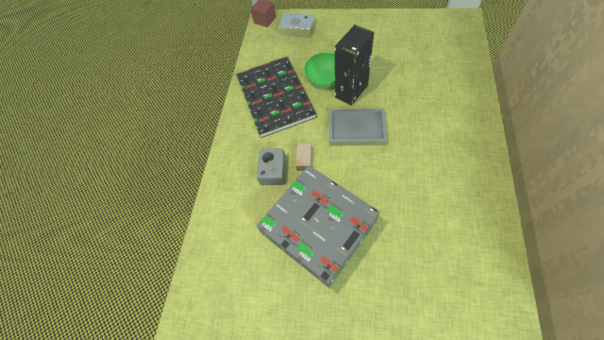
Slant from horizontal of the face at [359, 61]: 90°
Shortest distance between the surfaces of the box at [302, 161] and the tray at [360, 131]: 3.7 centimeters
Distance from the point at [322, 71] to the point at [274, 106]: 15.6 centimeters
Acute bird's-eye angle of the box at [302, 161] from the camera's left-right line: 88°
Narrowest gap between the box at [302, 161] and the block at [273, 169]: 2.5 centimeters
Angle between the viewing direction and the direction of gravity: 28°
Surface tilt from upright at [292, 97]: 90°
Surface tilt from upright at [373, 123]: 90°
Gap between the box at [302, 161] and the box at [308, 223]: 1.4 centimeters
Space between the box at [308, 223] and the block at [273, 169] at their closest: 3.3 centimeters
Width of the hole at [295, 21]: 2.7 centimeters
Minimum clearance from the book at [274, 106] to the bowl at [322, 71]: 1.7 centimeters
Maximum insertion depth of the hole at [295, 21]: 1.1 centimeters
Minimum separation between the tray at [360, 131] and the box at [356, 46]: 2.1 centimeters
